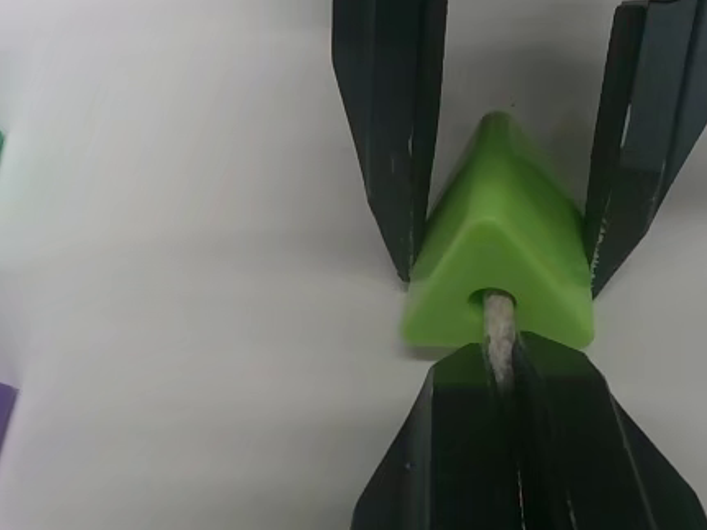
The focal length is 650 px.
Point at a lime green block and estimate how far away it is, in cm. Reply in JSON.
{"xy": [502, 228], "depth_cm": 9.6}
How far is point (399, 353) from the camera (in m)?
0.120
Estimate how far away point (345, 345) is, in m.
0.121
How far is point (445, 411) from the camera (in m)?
0.073
